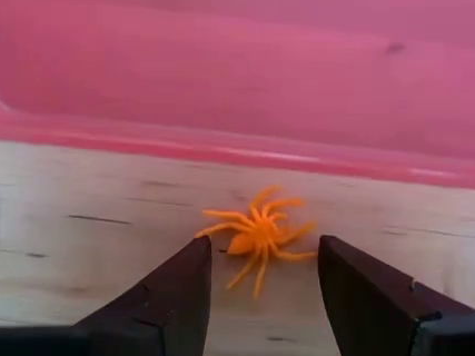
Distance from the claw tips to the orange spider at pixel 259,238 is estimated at 5 millimeters.
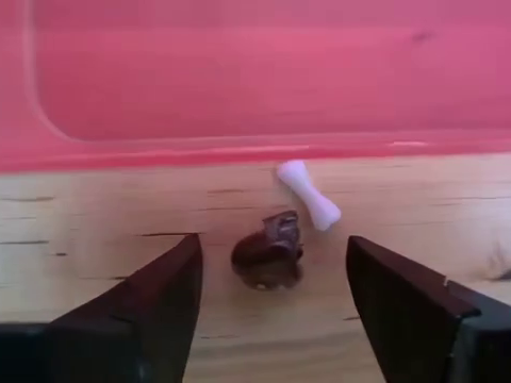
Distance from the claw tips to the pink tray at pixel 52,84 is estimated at 85 millimeters.
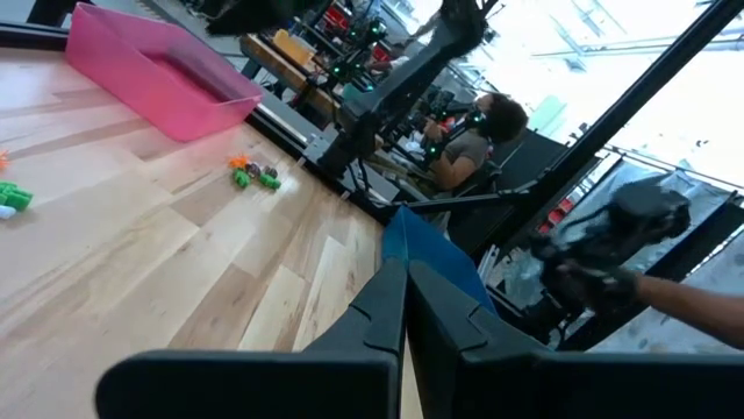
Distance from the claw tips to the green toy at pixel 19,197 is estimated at 300 millimeters.
